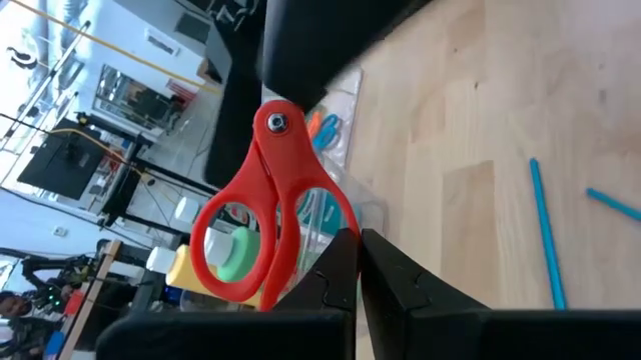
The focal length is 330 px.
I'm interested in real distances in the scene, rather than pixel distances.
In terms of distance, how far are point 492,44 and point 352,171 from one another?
215mm

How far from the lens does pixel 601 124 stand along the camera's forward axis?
0.230m

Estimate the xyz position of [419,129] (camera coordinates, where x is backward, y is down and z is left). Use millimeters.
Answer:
(-371, -62, -110)

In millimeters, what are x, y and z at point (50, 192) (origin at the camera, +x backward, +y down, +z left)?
(-2256, 65, 1917)

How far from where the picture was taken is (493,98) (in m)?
0.310

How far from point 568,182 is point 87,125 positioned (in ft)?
9.787

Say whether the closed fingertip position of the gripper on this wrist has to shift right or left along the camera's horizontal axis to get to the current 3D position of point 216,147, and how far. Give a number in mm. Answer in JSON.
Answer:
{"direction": "left", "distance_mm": 49}

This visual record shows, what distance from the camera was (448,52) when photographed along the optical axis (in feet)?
1.272

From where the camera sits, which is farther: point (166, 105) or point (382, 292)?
point (166, 105)

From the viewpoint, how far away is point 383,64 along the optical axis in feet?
1.610

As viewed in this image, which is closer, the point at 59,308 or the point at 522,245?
the point at 522,245

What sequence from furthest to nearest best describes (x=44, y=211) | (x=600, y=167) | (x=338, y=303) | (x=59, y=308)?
(x=44, y=211)
(x=59, y=308)
(x=600, y=167)
(x=338, y=303)

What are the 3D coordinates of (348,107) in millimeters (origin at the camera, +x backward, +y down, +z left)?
(-509, -119, -39)

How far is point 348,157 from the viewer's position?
0.457m

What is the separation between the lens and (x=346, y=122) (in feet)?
1.628

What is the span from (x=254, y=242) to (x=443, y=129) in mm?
225

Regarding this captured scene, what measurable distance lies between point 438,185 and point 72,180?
2.771 m

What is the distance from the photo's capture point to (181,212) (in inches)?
15.02

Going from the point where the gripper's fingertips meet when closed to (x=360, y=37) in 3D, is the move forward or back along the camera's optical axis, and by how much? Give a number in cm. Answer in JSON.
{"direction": "back", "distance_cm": 3.2}

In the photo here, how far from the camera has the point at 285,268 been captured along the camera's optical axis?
0.106 m

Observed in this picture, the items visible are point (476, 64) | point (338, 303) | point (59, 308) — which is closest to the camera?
point (338, 303)

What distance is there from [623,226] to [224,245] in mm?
273

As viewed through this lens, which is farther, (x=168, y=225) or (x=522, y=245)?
(x=168, y=225)

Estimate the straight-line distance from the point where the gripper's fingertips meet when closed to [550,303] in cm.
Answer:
18.0

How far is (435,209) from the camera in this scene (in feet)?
1.013

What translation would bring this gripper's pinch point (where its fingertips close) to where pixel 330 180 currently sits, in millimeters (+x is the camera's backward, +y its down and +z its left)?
(0, -20, 8)
